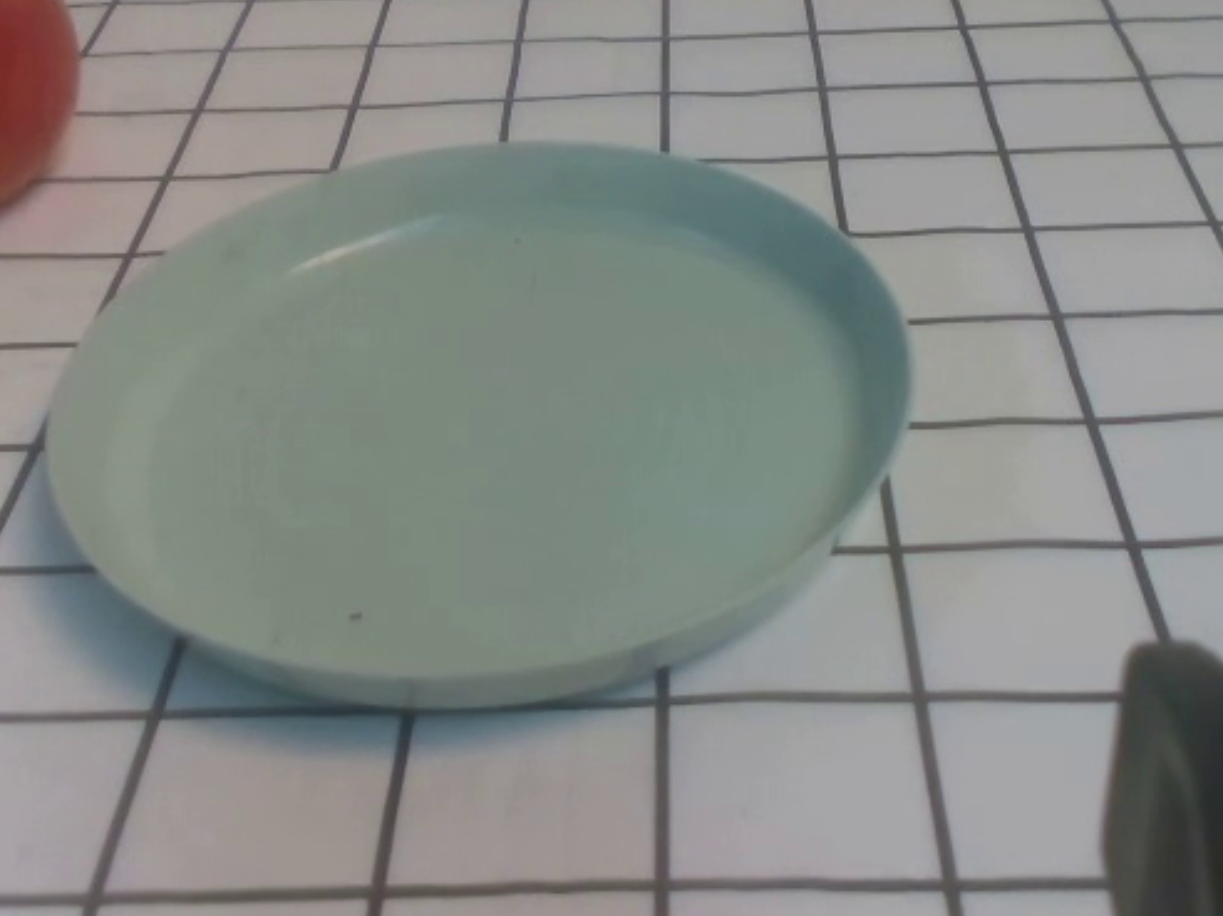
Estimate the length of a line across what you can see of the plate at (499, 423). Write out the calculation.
True size ≈ 18.6 cm
Opposite edges: (50, 464), (908, 389)
Size in pixels = √((908 − 50)² + (464 − 389)²) = 861 px
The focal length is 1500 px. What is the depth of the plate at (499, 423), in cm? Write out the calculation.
Distance = focal length × true size ÷ size in pixels = 1500 × 18.6 ÷ 861 = 32.4 cm
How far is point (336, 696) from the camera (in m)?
0.283
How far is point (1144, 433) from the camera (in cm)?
34.5
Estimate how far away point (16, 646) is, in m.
0.312
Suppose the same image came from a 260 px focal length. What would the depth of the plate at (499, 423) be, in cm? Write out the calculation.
Distance = focal length × true size ÷ size in pixels = 260 × 18.6 ÷ 861 = 5.6 cm
